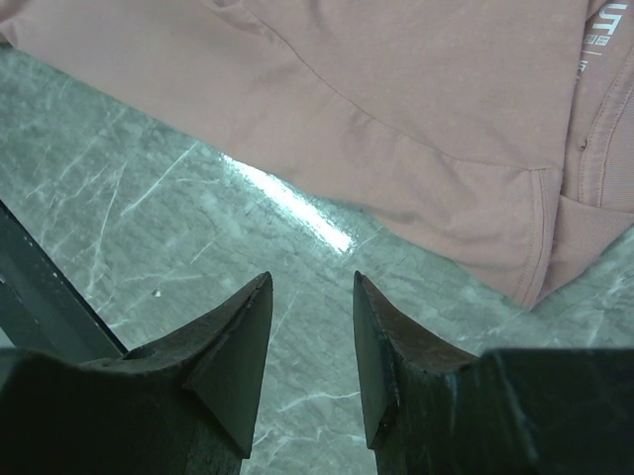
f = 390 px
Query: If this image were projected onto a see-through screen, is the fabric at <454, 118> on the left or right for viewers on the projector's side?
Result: Right.
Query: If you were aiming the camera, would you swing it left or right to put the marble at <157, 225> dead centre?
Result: Left.
